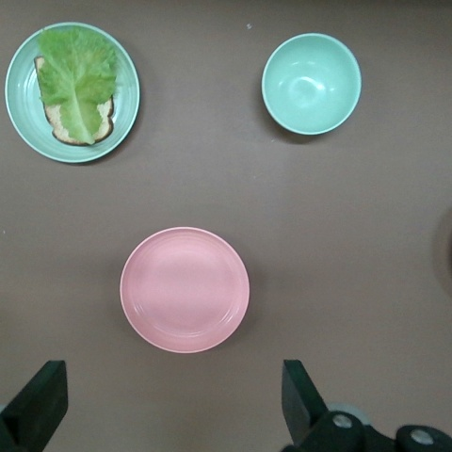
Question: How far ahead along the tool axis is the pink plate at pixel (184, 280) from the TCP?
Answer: 0.410 m

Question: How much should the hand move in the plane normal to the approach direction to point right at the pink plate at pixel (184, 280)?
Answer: 0.014 m to the left, 0.053 m down

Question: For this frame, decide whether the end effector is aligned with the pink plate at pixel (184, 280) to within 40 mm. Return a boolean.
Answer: false

